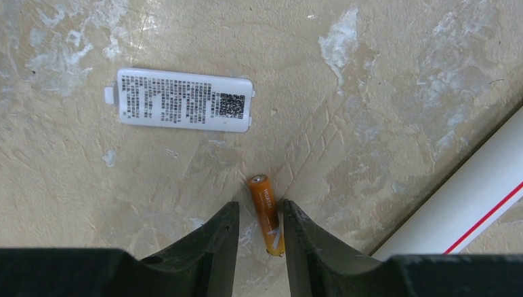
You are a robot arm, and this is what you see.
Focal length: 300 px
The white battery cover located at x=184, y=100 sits 5.0 inches from the camera.
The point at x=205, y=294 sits 2.4 inches from the camera.
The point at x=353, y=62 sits 5.0 inches from the camera.
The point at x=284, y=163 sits 5.6 inches from the camera.
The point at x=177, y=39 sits 4.8 inches from the camera.
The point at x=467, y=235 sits 5.0 inches from the camera.
